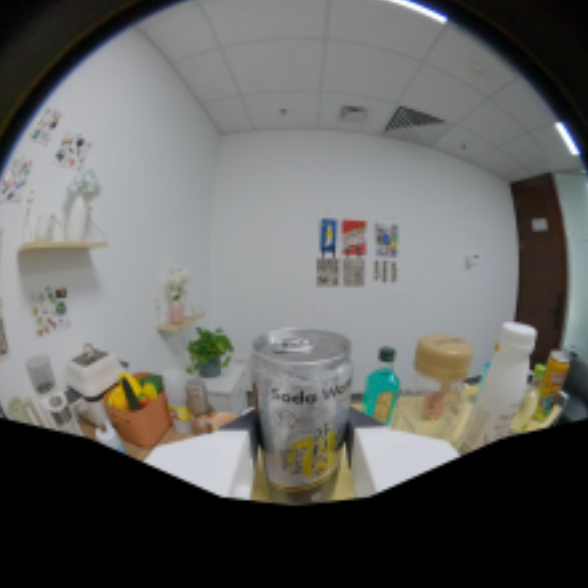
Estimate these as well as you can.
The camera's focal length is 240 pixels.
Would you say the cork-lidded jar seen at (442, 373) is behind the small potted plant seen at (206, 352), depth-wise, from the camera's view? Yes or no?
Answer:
no
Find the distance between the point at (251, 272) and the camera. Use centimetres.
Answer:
roughly 192.8 centimetres
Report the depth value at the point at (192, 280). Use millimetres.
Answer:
roughly 1622 millimetres
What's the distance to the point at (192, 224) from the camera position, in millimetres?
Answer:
roughly 1555 millimetres
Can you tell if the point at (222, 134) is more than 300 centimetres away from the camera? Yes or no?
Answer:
no
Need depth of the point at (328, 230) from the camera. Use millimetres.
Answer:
roughly 1861 millimetres
